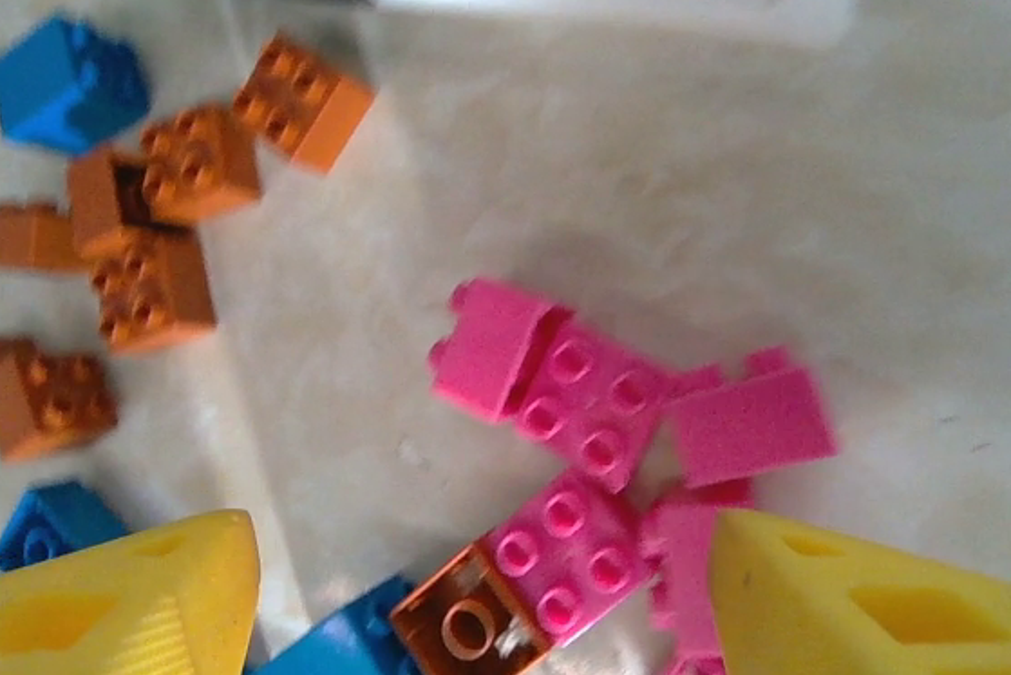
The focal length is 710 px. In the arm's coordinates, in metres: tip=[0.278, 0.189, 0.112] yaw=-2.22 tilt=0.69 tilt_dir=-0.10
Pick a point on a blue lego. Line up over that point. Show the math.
Blue lego: at (71, 89)
Spot straight below the gripper: (618, 463)
Offset right in the picture: about -0.177 m
Offset up in the picture: about 0.116 m
Picture right, in the arm's axes = (cos(yaw), sin(yaw)) = (cos(-2.22), sin(-2.22)) = (-0.605, -0.797)
Picture up, in the arm's axes = (-sin(yaw), cos(yaw)) = (0.797, -0.605)
Move = offset right * picture right + offset up * picture up = -0.177 * (-0.605, -0.797) + 0.116 * (0.797, -0.605) = (0.200, 0.071) m
Target = tip + move = (0.278, 0.189) + (0.200, 0.071) = (0.478, 0.260) m
Length of the move = sqrt(0.200^2 + 0.071^2) = 0.212 m
Lined up already (within 0.02 m)? 0.212 >= 0.02, so no
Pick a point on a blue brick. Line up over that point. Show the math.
Blue brick: at (353, 657)
Spot straight below the gripper: (618, 463)
Offset right in the picture: about -0.066 m
Offset up in the picture: about -0.050 m
Picture right, in the arm's axes = (cos(yaw), sin(yaw)) = (cos(-2.22), sin(-2.22)) = (-0.605, -0.797)
Picture up, in the arm's axes = (-sin(yaw), cos(yaw)) = (0.797, -0.605)
Move = offset right * picture right + offset up * picture up = -0.066 * (-0.605, -0.797) + (-0.050) * (0.797, -0.605) = (0.000, 0.083) m
Target = tip + move = (0.278, 0.189) + (0.000, 0.083) = (0.278, 0.272) m
Length of the move = sqrt(0.000^2 + 0.083^2) = 0.083 m
Lined up already (within 0.02 m)? 0.083 >= 0.02, so no
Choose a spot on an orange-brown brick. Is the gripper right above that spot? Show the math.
Orange-brown brick: at (295, 102)
Spot straight below the gripper: (618, 463)
Offset right in the picture: about -0.094 m
Offset up in the picture: about 0.103 m
Picture right, in the arm's axes = (cos(yaw), sin(yaw)) = (cos(-2.22), sin(-2.22)) = (-0.605, -0.797)
Picture up, in the arm's axes = (-sin(yaw), cos(yaw)) = (0.797, -0.605)
Move = offset right * picture right + offset up * picture up = -0.094 * (-0.605, -0.797) + 0.103 * (0.797, -0.605) = (0.139, 0.013) m
Target = tip + move = (0.278, 0.189) + (0.139, 0.013) = (0.417, 0.202) m
Length of the move = sqrt(0.139^2 + 0.013^2) = 0.140 m
Lined up (within 0.02 m)? 0.140 >= 0.02, so no
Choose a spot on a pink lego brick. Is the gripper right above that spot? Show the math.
Pink lego brick: at (565, 549)
Spot straight below the gripper: (618, 463)
Offset right in the picture: about -0.014 m
Offset up in the picture: about -0.022 m
Picture right, in the arm's axes = (cos(yaw), sin(yaw)) = (cos(-2.22), sin(-2.22)) = (-0.605, -0.797)
Picture up, in the arm's axes = (-sin(yaw), cos(yaw)) = (0.797, -0.605)
Move = offset right * picture right + offset up * picture up = -0.014 * (-0.605, -0.797) + (-0.022) * (0.797, -0.605) = (-0.009, 0.024) m
Target = tip + move = (0.278, 0.189) + (-0.009, 0.024) = (0.269, 0.213) m
Length of the move = sqrt((-0.009)^2 + 0.024^2) = 0.026 m
Lined up (within 0.02 m)? 0.026 >= 0.02, so no
